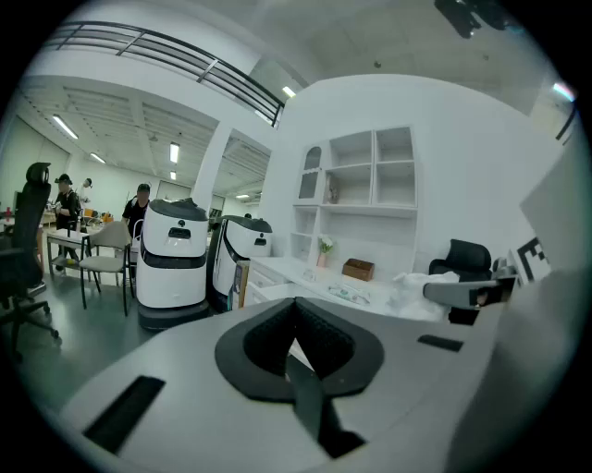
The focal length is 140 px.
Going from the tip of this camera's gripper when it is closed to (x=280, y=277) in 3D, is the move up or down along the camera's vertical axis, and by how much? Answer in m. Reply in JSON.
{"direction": "down", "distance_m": 0.204}

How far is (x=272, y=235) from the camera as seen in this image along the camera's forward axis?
5.993ft

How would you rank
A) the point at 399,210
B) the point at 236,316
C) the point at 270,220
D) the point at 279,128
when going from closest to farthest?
the point at 236,316, the point at 399,210, the point at 270,220, the point at 279,128

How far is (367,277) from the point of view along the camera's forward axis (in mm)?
847

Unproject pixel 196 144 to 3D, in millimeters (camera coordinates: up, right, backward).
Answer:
(1956, -2139, -2361)

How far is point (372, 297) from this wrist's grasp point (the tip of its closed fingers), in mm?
652

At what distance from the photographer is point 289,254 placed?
131.0 cm

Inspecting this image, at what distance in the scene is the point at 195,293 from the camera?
979mm

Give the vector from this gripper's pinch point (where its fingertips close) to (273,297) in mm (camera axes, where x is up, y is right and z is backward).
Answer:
(-277, -119, -576)

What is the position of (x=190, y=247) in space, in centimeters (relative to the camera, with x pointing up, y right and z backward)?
(-10.3, -81.0, -93.3)

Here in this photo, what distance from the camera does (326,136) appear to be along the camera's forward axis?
1410mm

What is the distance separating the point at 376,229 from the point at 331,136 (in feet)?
3.794

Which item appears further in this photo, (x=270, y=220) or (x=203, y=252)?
(x=270, y=220)

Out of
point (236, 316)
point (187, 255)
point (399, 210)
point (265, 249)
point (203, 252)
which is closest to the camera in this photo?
point (236, 316)

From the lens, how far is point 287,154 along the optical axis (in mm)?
1870

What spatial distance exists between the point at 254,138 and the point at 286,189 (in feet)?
3.549

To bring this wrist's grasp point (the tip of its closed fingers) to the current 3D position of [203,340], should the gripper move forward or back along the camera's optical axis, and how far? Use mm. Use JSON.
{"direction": "back", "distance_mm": 58}

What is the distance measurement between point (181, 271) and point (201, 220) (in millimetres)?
431

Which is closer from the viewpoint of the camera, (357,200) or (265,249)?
(357,200)

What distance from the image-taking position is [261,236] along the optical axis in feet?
4.817

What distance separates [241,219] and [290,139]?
1.443 meters

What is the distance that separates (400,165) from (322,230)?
77.3cm

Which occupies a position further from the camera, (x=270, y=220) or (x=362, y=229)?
(x=270, y=220)

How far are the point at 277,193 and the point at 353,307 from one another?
1.684 m

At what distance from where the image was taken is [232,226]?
4.449ft

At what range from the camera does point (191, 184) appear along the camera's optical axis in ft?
14.305

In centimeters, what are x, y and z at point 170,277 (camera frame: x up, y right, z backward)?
(-32.7, -92.2, -81.1)
